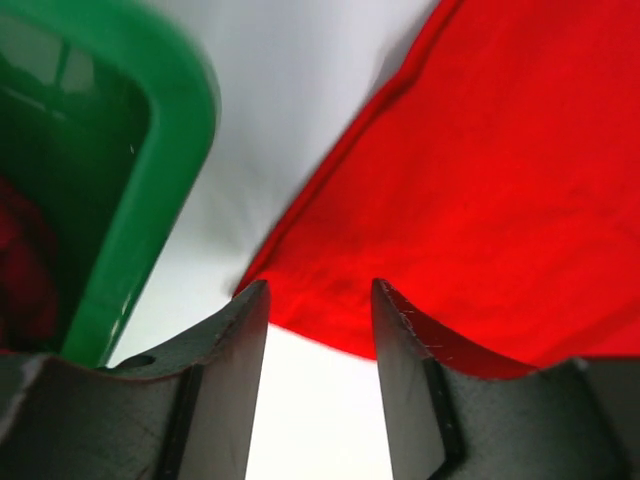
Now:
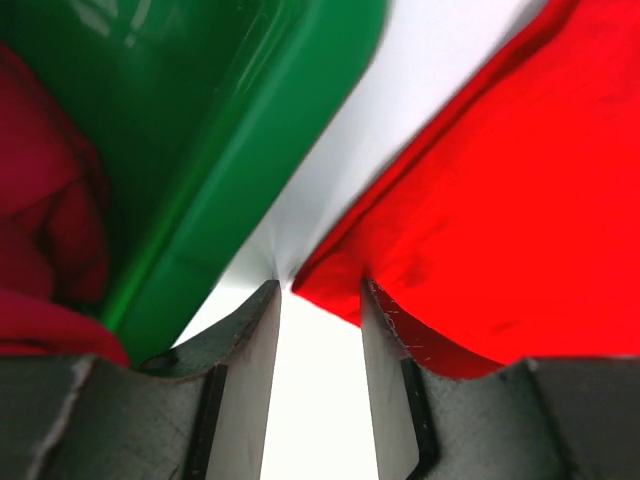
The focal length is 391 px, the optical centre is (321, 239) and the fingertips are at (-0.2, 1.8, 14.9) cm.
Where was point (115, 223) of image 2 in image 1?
[64, 267]
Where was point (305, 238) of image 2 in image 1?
[236, 259]
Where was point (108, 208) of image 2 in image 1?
[56, 255]
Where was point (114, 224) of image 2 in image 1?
[63, 268]
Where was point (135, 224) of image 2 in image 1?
[82, 266]
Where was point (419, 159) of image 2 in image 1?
[324, 183]
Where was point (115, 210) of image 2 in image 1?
[63, 256]
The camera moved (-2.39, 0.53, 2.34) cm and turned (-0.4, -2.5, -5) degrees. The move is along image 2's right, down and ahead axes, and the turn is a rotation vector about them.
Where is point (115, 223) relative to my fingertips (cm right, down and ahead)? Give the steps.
Match in image 1: (64, 267)
Lens distortion: small, but there's too little parallax to triangulate reliably
Depth ≈ 13.2 cm
Right of the camera = (x - centre x) × depth / focal length = (115 - 321) × 13.2 / 391 = -7.0 cm
Down from the camera = (y - centre y) × depth / focal length = (223 - 239) × 13.2 / 391 = -0.5 cm
Offset = (right, down, depth) - fingertips = (-7.0, -0.5, 13.2) - (-0.2, 1.8, 14.9) = (-6.8, -2.3, -1.7) cm
Between the fingers? no
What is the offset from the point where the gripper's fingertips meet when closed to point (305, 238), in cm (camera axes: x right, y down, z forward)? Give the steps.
Match in image 1: (236, 259)
Lens distortion: small
With the camera's turn undone = (236, 259) rotated by (0.4, 2.5, 5) degrees = (252, 249)
Parallax in x = 252 - 305 = -53 px
Pixels from centre = 252 - 321 = -69 px
Depth = (focal length × move right - pixels from centre × move ahead) / parallax = (391 × (-2.39) - (-69) × 2.34) / (-53) = (-934.49 - (-161.46)) / (-53) = -773.03 / (-53) = 14.6 cm
Right of the camera = (x - centre x) × depth / focal length = (305 - 321) × 14.6 / 391 = -0.6 cm
Down from the camera = (y - centre y) × depth / focal length = (238 - 239) × 14.6 / 391 = 0.0 cm
Offset = (right, down, depth) - fingertips = (-0.6, 0.0, 14.6) - (-0.2, 1.8, 14.9) = (-0.4, -1.8, -0.3) cm
Between the fingers? maybe
